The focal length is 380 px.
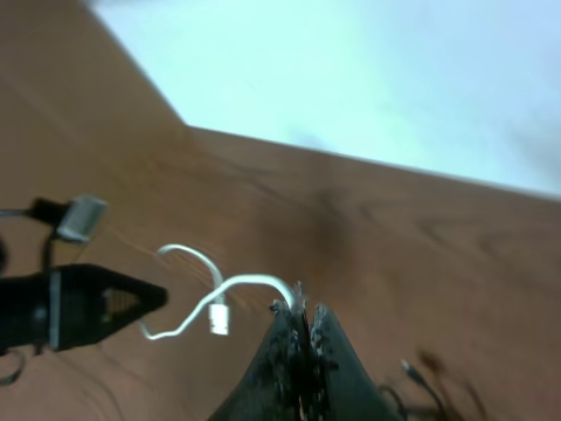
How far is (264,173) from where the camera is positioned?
32.76 inches

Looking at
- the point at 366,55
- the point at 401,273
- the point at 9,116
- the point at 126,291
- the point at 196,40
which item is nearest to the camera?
the point at 126,291

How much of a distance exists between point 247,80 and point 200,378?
0.53 meters

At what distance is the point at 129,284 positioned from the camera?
35.6 centimetres

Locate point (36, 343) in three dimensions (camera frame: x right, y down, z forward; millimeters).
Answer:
(-190, 104, 304)

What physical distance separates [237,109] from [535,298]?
0.64 metres

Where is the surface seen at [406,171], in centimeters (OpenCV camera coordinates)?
(22.9, -7.1, 67.8)

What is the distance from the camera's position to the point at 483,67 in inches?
17.24

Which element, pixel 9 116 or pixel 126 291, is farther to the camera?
pixel 9 116

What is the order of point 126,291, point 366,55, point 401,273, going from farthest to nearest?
point 401,273 > point 366,55 > point 126,291

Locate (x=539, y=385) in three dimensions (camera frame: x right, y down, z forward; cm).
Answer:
(30.6, 20.6, 43.0)

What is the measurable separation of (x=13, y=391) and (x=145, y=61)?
0.75m

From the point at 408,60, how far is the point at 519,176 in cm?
24.8

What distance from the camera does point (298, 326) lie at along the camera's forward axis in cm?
8.1

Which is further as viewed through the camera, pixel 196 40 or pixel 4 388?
pixel 4 388

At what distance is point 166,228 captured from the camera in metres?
0.87

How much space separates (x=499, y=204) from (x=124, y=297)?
0.54 metres

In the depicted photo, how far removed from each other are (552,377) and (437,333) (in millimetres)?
134

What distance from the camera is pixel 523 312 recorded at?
477mm

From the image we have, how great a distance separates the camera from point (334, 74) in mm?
578

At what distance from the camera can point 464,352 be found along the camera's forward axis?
48.2 centimetres

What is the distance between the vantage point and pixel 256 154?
87.9 cm

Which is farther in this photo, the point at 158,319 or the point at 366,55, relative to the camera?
the point at 158,319
